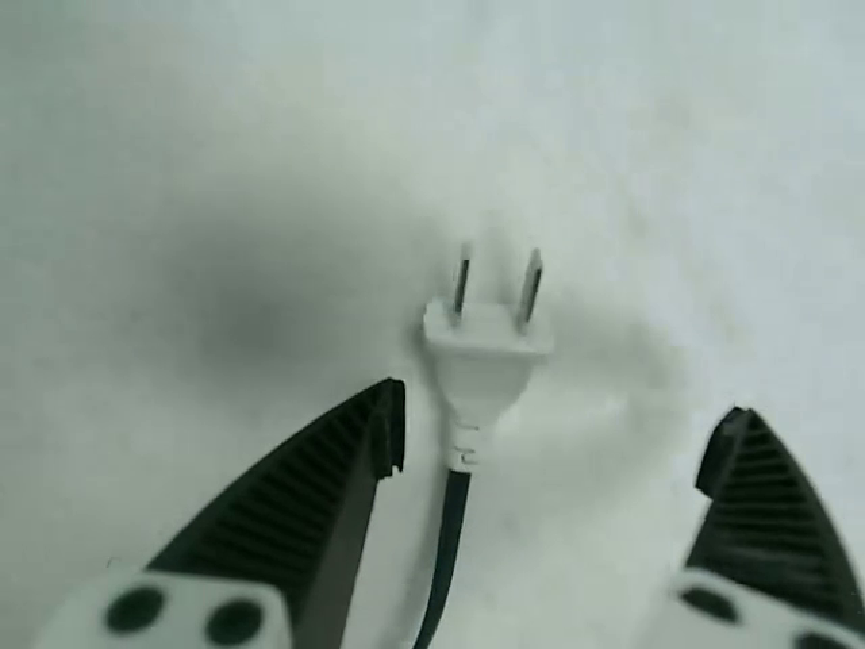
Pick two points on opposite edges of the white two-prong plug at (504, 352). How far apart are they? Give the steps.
True size ≈ 2.6 cm
Endpoints: (434, 363), (553, 345)
Size in the image = √((553 − 434)² + (363 − 345)²) = 120 px
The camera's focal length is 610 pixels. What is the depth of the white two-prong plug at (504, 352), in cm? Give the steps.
Distance from the camera = focal length × true size / size in the image = 610 × 2.6 / 120 = 13.2 cm
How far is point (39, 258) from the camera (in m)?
0.140
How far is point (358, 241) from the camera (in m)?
0.127
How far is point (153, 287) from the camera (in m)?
0.141
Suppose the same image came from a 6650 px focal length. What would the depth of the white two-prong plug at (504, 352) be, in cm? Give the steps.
Distance from the camera = focal length × true size / size in the image = 6650 × 2.6 / 120 = 144.1 cm
